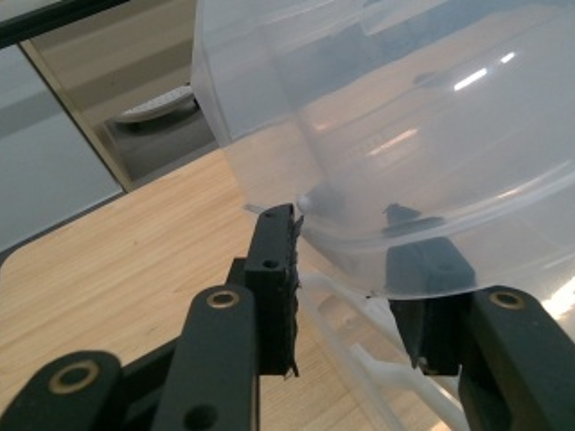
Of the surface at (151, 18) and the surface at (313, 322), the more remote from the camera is the surface at (151, 18).
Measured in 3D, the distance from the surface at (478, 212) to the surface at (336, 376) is 218 mm.
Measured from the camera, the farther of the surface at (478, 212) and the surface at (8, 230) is the surface at (8, 230).
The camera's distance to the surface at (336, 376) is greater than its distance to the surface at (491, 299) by 189 mm.
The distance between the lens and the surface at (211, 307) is 71 mm.
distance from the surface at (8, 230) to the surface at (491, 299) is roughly 1591 mm
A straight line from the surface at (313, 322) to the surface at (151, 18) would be 1261 mm long.
